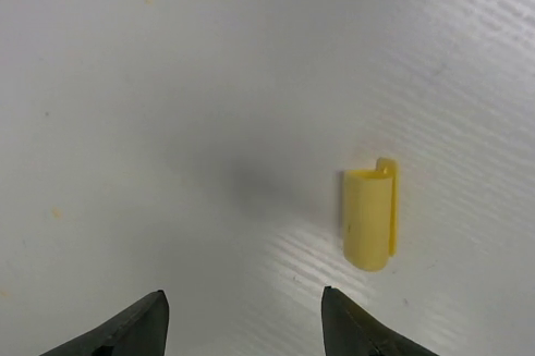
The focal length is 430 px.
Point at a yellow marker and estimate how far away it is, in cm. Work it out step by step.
Pixel: (369, 191)
Edges: (369, 170), (369, 270)
Apparent size = 270 − 170 = 100 px
True size ≈ 4.4 cm
Distance = focal length × true size / apparent size = 430 × 4.4 / 100 = 18.9 cm
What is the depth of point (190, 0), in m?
0.18
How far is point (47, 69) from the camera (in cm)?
20.5
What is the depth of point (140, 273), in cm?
23.1
